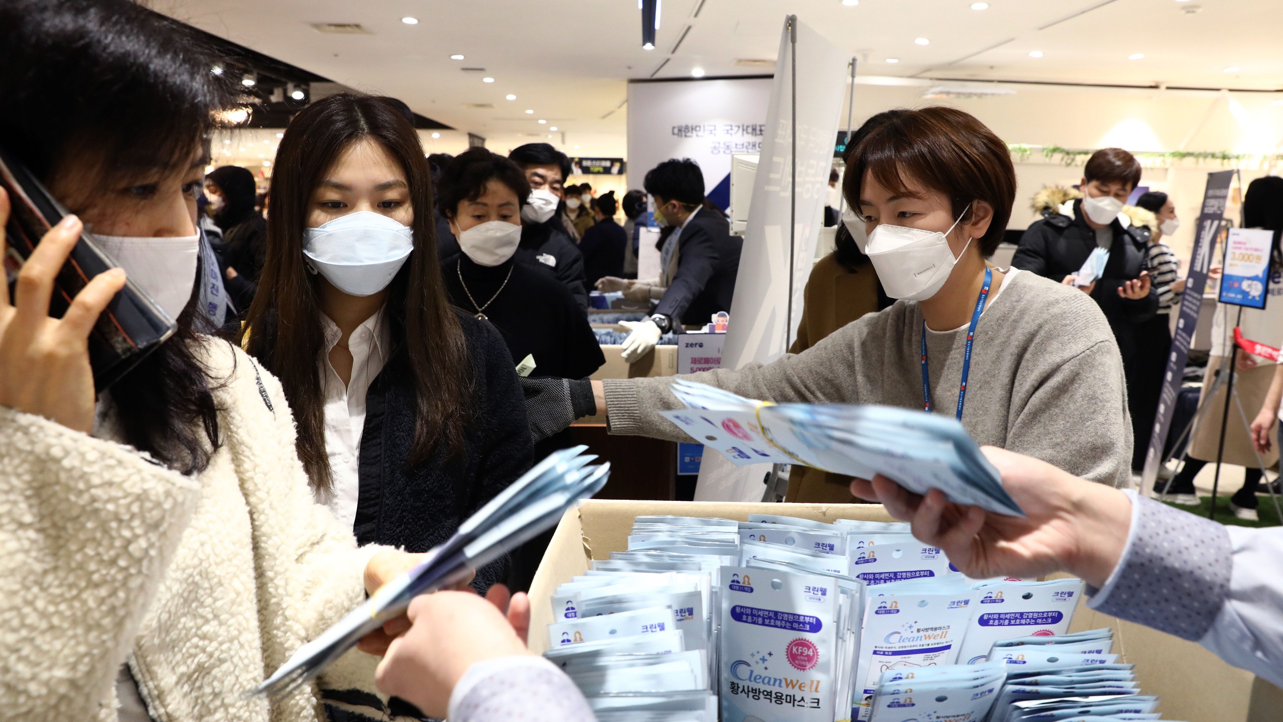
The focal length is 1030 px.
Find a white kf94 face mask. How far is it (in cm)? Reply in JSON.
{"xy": [157, 265], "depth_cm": 76.5}
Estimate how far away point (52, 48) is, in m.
0.668
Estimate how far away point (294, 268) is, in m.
1.277
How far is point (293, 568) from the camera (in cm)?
91.4
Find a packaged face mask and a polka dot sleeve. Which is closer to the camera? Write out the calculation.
Packaged face mask: pixel (619, 648), depth ≈ 92.8 cm
Polka dot sleeve: pixel (1169, 572), depth ≈ 81.3 cm
Depths: 81.3 < 92.8
Closer to the camera: polka dot sleeve
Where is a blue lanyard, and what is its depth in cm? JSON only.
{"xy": [964, 356], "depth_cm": 127.7}
